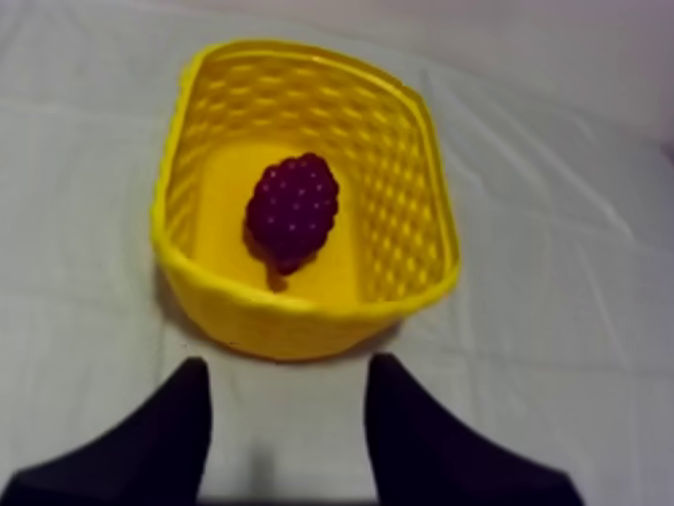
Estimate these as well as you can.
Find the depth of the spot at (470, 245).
46 centimetres
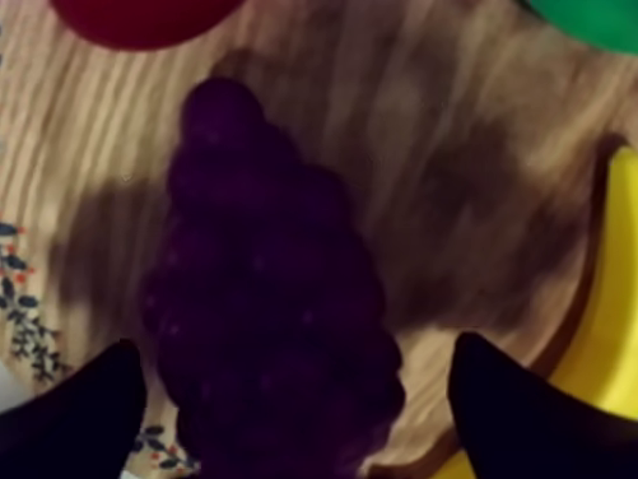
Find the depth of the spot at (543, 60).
12 centimetres
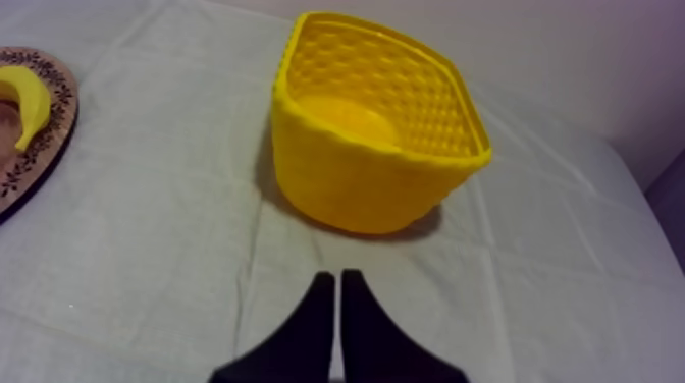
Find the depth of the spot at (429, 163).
27 centimetres
